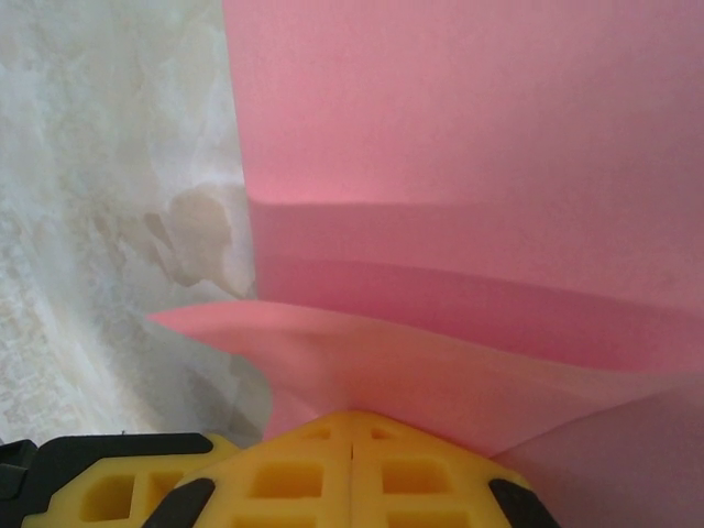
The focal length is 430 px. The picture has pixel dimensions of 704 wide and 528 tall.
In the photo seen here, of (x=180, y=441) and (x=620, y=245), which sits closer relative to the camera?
(x=620, y=245)

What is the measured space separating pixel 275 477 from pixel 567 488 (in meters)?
0.046

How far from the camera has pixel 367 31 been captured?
65 mm

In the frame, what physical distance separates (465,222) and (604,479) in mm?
42

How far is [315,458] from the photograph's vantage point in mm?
70

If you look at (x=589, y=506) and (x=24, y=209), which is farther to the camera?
(x=24, y=209)

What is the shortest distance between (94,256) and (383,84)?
0.135 meters

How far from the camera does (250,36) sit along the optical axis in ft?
0.263

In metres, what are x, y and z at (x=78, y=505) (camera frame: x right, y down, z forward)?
(-0.057, 0.050, 0.089)

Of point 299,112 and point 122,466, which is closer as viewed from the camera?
point 299,112

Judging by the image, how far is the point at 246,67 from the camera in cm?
8.3

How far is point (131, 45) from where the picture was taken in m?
0.104

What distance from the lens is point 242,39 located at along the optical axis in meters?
0.082

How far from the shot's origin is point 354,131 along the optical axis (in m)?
0.071

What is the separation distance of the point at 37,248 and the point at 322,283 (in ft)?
0.565

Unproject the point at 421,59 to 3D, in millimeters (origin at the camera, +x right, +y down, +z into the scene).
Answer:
(10, -30, 61)

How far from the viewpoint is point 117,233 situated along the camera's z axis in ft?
0.453

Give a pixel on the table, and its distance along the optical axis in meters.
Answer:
(99, 220), 0.143 meters
